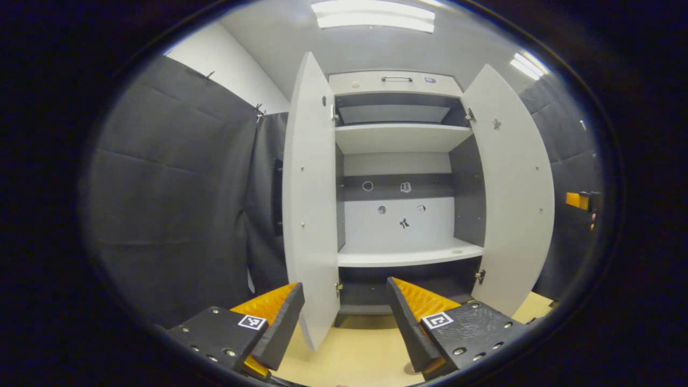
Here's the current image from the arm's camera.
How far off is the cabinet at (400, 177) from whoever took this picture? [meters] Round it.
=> 0.75 m
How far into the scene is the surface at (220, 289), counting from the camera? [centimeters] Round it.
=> 66 cm
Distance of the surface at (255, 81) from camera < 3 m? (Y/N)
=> Y
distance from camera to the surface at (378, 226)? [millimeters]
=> 752 mm
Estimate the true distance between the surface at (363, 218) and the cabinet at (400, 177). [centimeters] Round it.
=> 27 cm
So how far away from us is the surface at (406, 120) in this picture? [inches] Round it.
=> 29 in
